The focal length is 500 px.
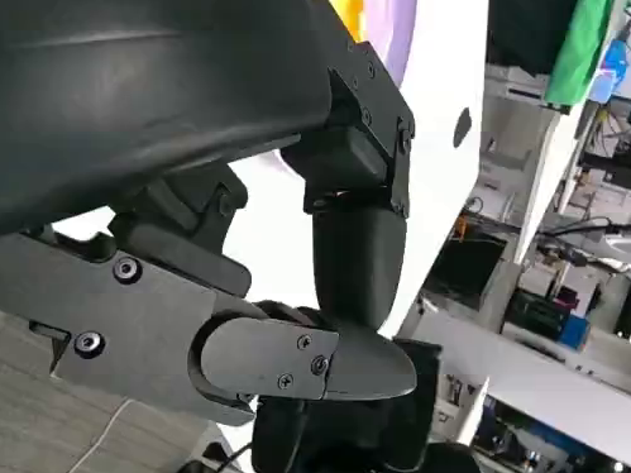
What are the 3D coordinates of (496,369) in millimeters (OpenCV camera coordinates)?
(1186, 878, 3181)

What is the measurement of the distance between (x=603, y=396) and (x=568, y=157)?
2086mm

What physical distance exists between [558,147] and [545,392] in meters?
2.304

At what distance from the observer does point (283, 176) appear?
0.364m

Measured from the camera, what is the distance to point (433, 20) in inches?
19.83

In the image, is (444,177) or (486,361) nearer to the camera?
(444,177)

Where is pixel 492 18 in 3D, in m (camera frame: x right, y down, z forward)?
(0.337, -0.417, 0.941)

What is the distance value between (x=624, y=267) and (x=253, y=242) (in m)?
2.489

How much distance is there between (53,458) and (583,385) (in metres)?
2.898

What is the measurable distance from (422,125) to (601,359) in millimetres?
4673

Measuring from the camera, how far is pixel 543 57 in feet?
3.099

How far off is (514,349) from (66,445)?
2.712 meters

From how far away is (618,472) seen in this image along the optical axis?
12.319 feet

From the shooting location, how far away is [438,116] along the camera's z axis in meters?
0.615

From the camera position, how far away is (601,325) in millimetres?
4389

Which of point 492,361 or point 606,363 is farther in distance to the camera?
point 606,363

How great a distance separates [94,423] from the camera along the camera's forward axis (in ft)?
4.485

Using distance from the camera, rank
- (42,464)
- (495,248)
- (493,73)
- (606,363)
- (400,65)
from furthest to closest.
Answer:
(606,363) > (495,248) > (42,464) > (493,73) > (400,65)

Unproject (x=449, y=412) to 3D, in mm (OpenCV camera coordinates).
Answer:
(852, 1126, 3089)

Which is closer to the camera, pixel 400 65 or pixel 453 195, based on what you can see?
pixel 400 65

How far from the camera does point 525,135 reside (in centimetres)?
344.4

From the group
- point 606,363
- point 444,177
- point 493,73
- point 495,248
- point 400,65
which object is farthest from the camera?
point 606,363

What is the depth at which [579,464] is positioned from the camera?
3944 millimetres
